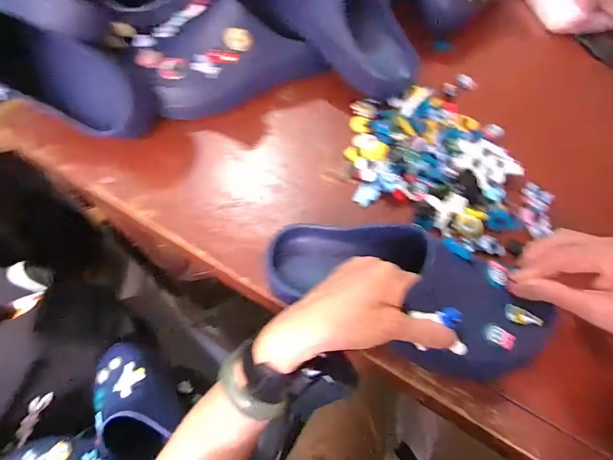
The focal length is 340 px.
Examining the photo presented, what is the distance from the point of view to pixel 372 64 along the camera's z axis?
0.433 meters

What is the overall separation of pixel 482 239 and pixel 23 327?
63.2 centimetres

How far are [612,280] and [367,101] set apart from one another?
0.324 metres

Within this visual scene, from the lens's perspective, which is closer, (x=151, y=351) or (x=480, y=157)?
(x=480, y=157)

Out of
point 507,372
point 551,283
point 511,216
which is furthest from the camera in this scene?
point 511,216

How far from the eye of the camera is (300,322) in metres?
0.264

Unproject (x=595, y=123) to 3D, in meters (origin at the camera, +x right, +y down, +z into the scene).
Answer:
(0.452, -0.166, 0.540)

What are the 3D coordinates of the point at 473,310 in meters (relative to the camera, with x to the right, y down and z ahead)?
(0.142, 0.069, 0.293)

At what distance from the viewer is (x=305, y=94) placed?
481mm

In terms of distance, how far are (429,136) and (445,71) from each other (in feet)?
0.752

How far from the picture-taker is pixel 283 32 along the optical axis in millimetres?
451

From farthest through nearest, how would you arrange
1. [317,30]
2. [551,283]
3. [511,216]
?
[317,30] → [511,216] → [551,283]

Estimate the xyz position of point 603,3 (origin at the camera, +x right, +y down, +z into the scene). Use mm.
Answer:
(436, -333, 506)

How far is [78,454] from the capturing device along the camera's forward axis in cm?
44.5

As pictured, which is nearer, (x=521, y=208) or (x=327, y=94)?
(x=521, y=208)

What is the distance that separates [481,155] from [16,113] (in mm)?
574

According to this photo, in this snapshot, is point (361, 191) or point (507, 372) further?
point (361, 191)

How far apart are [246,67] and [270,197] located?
188 mm

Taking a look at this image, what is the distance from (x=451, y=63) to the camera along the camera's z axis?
562 mm

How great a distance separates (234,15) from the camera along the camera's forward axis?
17.28 inches

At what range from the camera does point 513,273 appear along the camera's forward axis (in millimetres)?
303

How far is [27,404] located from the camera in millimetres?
495

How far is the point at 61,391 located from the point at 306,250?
47.8 centimetres
